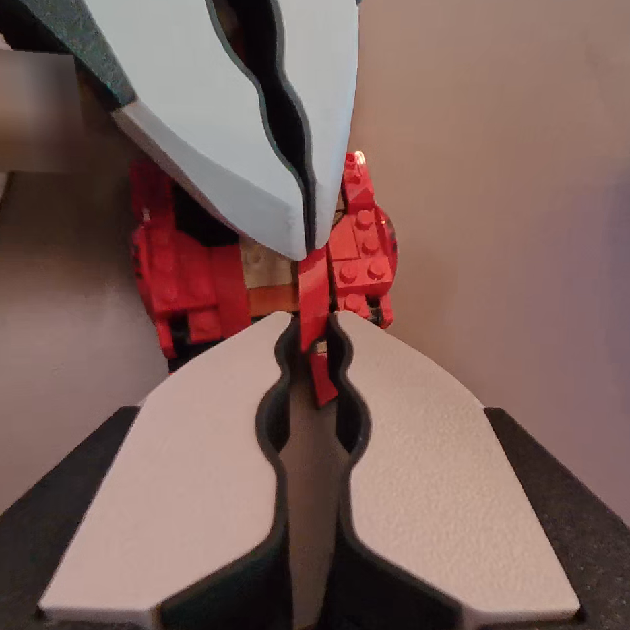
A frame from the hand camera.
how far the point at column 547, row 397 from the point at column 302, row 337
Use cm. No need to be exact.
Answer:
8cm.
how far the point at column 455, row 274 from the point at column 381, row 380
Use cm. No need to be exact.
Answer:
9cm.
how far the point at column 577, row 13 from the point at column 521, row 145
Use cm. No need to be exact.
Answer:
9cm.
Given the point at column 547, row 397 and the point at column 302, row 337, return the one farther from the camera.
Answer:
The point at column 547, row 397.
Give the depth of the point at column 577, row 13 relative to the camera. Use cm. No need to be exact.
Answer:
25cm.
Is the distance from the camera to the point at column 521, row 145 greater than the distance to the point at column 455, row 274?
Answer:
Yes.
